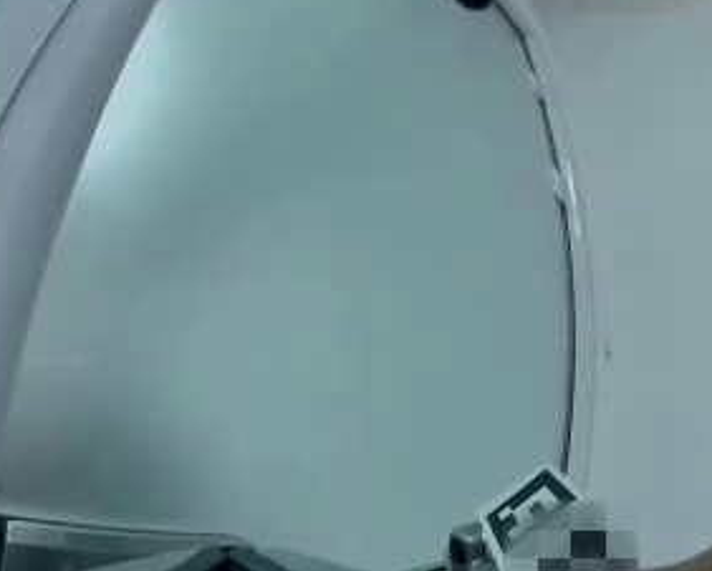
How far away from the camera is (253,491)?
0.745 feet

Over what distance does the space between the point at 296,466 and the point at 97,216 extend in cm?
21.7

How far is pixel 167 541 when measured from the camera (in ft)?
0.567

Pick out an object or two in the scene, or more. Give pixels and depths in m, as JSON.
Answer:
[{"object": "door", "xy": [286, 228], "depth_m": 0.285}]

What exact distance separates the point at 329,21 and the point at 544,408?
0.638 m

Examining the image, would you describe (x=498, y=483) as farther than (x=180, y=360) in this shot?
Yes

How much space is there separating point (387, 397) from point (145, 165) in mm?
270

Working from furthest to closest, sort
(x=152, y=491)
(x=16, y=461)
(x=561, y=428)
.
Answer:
(x=561, y=428), (x=152, y=491), (x=16, y=461)

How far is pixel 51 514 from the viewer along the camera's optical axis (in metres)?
0.131

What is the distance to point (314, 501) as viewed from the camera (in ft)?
0.868

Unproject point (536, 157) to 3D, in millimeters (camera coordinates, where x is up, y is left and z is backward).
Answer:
(268, -383, -832)

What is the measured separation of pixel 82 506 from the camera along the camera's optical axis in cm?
14.5

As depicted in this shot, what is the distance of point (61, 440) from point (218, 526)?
0.118m

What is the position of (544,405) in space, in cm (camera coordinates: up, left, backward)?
(-18.9, -33.1, -65.1)

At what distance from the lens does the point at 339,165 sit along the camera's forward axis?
345 mm

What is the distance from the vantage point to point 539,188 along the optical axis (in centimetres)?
79.7

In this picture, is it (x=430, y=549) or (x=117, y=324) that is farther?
(x=430, y=549)

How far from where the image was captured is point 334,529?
0.276m
